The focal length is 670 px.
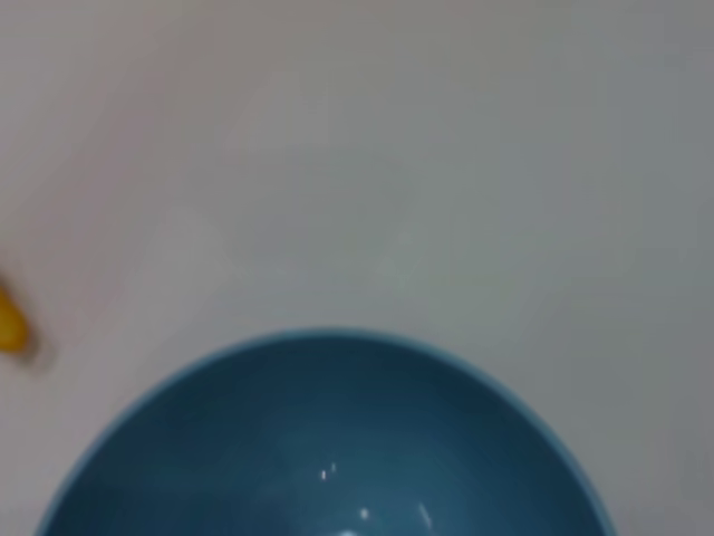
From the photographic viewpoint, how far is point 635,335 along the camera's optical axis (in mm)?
272

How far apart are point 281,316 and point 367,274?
42 mm

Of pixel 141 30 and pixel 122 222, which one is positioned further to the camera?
pixel 141 30

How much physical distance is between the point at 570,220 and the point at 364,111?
0.125 metres

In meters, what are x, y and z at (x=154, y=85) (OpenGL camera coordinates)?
(-0.119, 0.104, -0.385)

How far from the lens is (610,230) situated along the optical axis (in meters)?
0.304

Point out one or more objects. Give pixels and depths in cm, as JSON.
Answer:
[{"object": "bowl", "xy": [325, 448], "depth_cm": 24.6}]

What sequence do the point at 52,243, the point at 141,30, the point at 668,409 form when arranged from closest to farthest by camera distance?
the point at 668,409 < the point at 52,243 < the point at 141,30

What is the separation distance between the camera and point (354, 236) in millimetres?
312

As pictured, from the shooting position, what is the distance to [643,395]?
0.843ft

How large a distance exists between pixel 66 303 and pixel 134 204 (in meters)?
0.059

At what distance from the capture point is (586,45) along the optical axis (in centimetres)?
38.1

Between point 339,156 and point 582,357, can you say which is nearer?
point 582,357

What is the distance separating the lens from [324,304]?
291 mm

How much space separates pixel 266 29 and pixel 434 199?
170 millimetres

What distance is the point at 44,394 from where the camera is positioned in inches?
10.83

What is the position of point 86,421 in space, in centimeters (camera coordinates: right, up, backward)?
(-10.9, -6.0, -26.8)

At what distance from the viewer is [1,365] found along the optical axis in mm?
284
